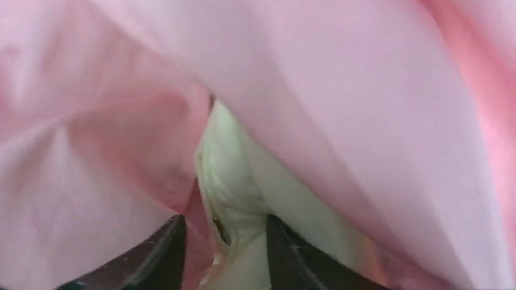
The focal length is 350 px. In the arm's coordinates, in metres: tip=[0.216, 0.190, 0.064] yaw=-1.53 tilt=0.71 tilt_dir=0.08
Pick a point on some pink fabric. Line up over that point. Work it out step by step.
Pink fabric: at (376, 134)
Where the gripper would land: (226, 221)
Gap right in the image ~ 0.059 m
Gap up in the image ~ 0.039 m
Image right, in the arm's axes = (cos(yaw), sin(yaw)) = (cos(-1.53), sin(-1.53)) = (0.041, -0.999)
Image up, in the arm's axes = (-sin(yaw), cos(yaw)) = (0.999, 0.041)
Move = gap right * image right + gap up * image up = 0.059 * (0.041, -0.999) + 0.039 * (0.999, 0.041) = (0.041, -0.057) m
Goal = tip + move = (0.216, 0.190) + (0.041, -0.057) = (0.257, 0.133) m
Length of the move = sqrt(0.041**2 + (-0.057)**2) = 0.070 m
Lined up before the move (within 0.02 m)? 0.070 >= 0.02, so no
